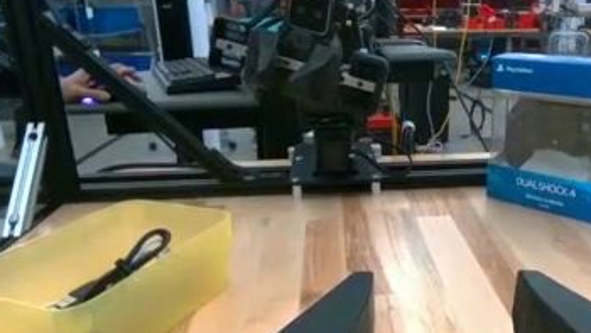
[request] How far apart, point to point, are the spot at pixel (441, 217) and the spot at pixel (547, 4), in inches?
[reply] About 177.0 in, straight-line.
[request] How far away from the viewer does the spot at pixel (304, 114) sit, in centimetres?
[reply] Estimated at 74.1 cm.
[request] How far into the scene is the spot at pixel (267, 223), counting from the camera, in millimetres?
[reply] Approximately 680 mm.
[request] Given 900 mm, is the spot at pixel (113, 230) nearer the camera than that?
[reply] Yes
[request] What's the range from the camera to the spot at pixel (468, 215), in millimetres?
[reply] I'd say 650 mm.
